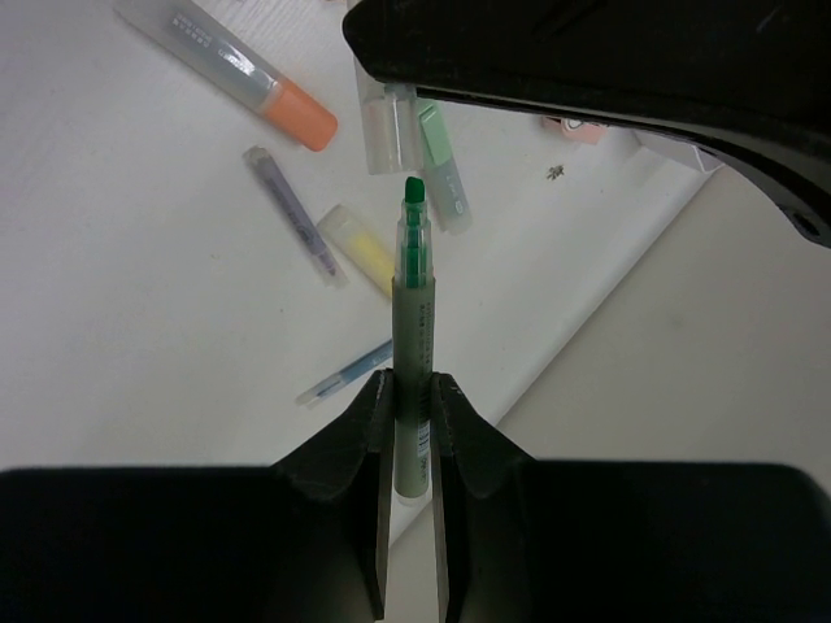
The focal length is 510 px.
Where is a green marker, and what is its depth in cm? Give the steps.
Location: (414, 323)
Opposite edges: (392, 337), (433, 337)
Size in the image = 433 - 392 = 41 px
Real size: about 1.0 cm
Distance = focal length * real size / size in the image = 510 * 1.0 / 41 = 12.4 cm
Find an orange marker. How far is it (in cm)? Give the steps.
Location: (242, 69)
Opposite edges: (213, 85), (243, 42)
Size in the image = sqrt((243 - 213)^2 + (85 - 42)^2) = 52 px
Real size: about 2.5 cm
Distance = focal length * real size / size in the image = 510 * 2.5 / 52 = 24.5 cm
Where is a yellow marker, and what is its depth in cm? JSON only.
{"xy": [359, 248], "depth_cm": 35.9}
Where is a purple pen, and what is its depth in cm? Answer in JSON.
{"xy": [294, 213], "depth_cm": 31.4}
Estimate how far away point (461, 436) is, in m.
0.09
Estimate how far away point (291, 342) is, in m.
0.38
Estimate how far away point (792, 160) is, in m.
0.09
